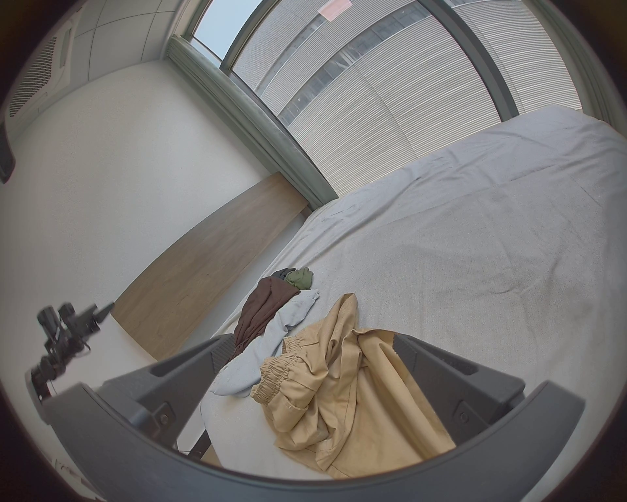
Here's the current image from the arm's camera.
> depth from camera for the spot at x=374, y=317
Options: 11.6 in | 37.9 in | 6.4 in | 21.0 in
11.6 in
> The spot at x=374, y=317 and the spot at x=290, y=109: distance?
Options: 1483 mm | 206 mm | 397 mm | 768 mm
1483 mm
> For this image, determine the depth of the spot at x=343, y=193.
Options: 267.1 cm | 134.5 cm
134.5 cm
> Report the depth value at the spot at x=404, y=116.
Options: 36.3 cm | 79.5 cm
79.5 cm
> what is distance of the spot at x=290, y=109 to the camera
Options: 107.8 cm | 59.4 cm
107.8 cm
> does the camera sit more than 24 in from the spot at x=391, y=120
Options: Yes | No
Yes
